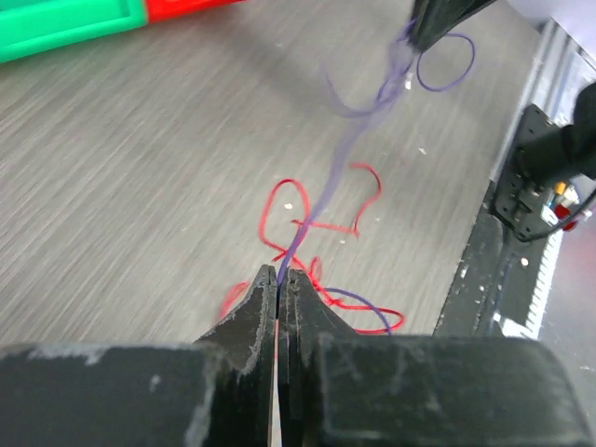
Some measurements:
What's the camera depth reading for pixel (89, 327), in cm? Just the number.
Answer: 28.0
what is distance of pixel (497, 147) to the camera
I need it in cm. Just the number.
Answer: 51.6
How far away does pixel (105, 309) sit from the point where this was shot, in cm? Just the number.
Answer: 28.7
